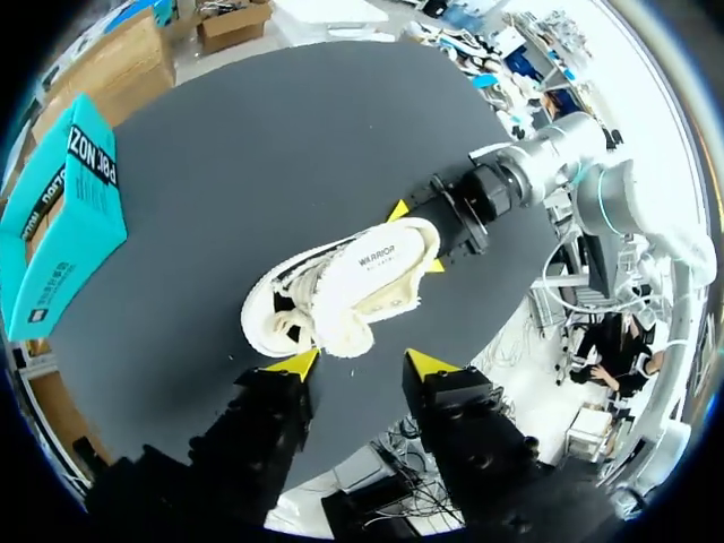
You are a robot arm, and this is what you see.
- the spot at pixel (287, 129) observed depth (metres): 0.303
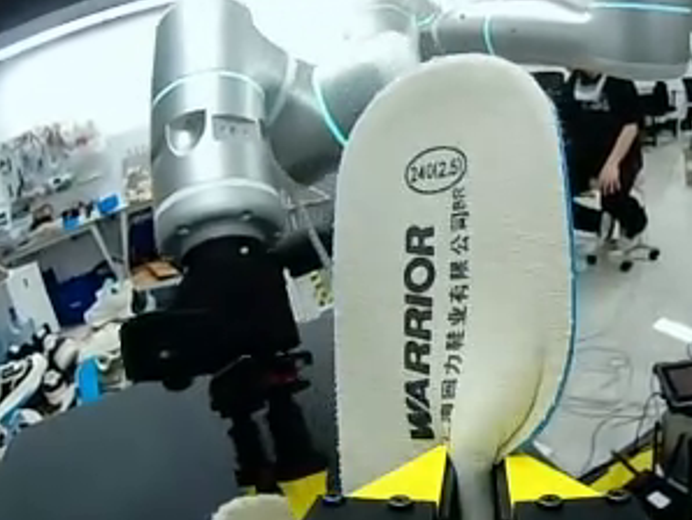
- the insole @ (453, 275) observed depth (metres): 0.126
